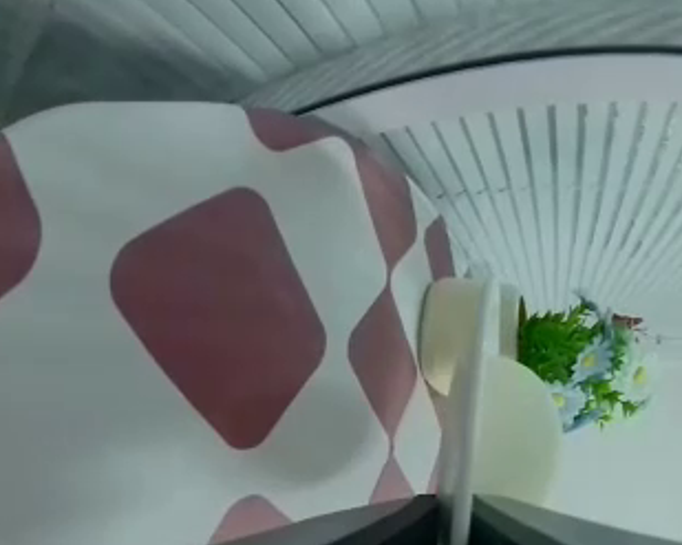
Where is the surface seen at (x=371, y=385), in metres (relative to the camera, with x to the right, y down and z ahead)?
(0.016, 0.066, 0.190)

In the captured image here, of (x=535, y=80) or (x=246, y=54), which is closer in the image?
(x=535, y=80)

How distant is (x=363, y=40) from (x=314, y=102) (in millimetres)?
47

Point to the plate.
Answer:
(464,435)

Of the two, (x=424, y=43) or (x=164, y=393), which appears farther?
(x=424, y=43)

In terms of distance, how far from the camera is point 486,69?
5.80 inches

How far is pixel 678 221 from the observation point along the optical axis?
0.810ft

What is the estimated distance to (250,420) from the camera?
4.80 inches

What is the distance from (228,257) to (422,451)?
0.693 ft

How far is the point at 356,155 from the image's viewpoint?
19.8 cm

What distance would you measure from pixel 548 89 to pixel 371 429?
21.3cm

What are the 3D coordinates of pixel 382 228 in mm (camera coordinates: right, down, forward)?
(26, -29, 216)

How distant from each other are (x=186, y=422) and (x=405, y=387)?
156 millimetres

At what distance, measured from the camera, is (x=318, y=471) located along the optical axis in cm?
14.5

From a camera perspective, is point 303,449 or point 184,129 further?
point 303,449

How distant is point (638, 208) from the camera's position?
260 mm

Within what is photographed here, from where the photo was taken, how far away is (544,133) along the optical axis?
22.5cm

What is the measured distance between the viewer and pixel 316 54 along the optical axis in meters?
0.210

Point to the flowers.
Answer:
(585, 360)
